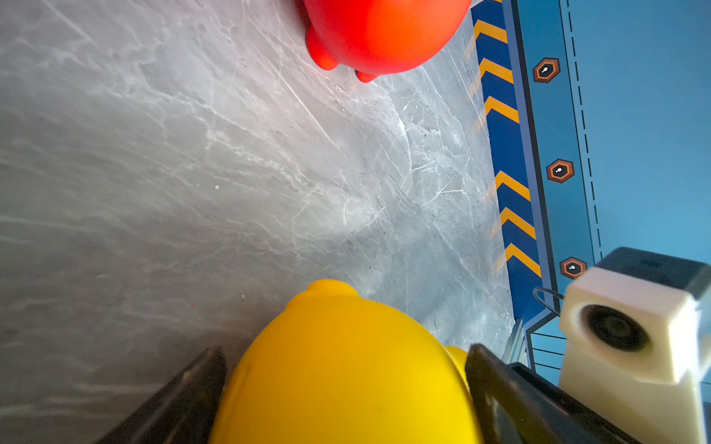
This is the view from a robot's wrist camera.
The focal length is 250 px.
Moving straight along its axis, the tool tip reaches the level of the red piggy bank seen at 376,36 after 10 centimetres.
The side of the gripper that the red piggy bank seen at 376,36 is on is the right.
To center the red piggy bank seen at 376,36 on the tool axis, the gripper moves 2 centimetres right and 11 centimetres up.
